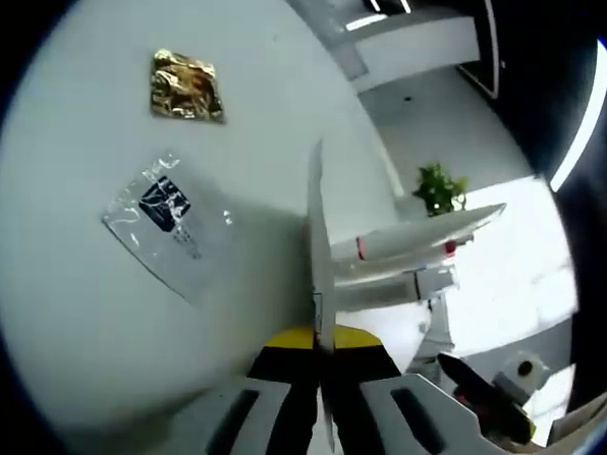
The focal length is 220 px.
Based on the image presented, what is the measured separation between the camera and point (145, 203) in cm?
8.2

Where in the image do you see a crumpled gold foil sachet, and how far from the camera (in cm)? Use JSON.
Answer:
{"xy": [184, 86], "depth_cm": 11.1}

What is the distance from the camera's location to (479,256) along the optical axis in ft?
5.509

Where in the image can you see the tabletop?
[61, 288]

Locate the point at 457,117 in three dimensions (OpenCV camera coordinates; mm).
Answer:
(1969, -1459, 1999)

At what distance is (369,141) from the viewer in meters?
0.694

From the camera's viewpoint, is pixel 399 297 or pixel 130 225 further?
pixel 399 297

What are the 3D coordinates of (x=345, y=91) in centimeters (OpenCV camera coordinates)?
(14.5, -49.6, 65.9)

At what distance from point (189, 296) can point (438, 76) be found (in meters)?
3.766

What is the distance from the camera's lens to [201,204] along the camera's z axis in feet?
0.364

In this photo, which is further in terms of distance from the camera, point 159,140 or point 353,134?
point 353,134

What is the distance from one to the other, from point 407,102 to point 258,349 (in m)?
3.310

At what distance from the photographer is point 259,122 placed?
0.178m

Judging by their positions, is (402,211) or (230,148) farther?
(402,211)

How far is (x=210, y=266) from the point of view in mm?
106

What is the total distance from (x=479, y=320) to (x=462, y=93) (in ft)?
9.662

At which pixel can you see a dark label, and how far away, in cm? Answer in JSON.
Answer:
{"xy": [163, 227], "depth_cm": 8.8}

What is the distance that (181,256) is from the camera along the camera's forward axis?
9.4 cm

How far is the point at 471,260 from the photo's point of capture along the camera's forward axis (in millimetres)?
1730

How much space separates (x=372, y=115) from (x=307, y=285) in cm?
316.9
